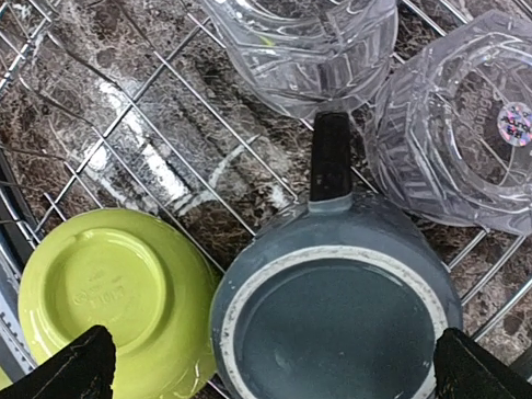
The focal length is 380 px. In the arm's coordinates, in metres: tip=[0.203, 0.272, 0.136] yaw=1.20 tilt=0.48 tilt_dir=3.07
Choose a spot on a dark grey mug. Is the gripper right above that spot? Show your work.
Dark grey mug: pixel (332, 310)
Where the gripper would land: (282, 335)
Offset right in the picture ≈ 0.015 m
Offset up in the picture ≈ 0.009 m
Picture right, in the arm's axes = (cos(yaw), sin(yaw)) = (cos(1.20), sin(1.20)) = (0.362, 0.932)
Picture up, in the arm's axes = (-sin(yaw), cos(yaw)) = (-0.932, 0.362)
Move = offset right × picture right + offset up × picture up = 0.015 × (0.362, 0.932) + 0.009 × (-0.932, 0.362) = (-0.003, 0.017) m
Target = tip + move = (0.203, 0.272) + (-0.003, 0.017) = (0.200, 0.289) m
Length of the move = √((-0.003)² + 0.017²) = 0.017 m
Lined up (within 0.02 m)? 0.017 < 0.02, so yes
